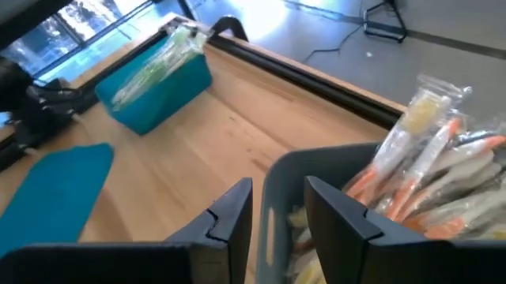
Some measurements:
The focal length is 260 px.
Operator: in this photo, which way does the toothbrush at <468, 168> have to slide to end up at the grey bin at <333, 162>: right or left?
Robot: left
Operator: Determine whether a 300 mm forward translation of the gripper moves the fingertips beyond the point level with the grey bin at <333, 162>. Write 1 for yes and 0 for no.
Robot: 1
